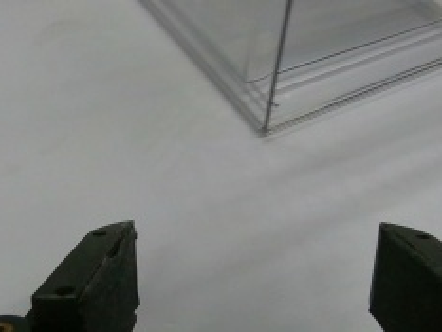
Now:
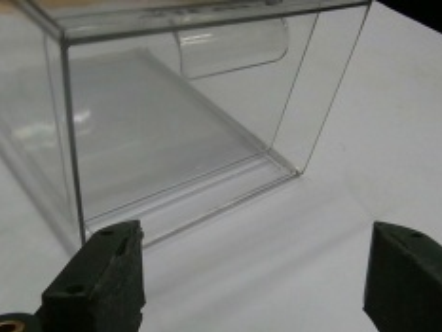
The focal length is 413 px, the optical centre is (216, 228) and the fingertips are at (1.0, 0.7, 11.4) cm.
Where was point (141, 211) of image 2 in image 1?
[304, 79]
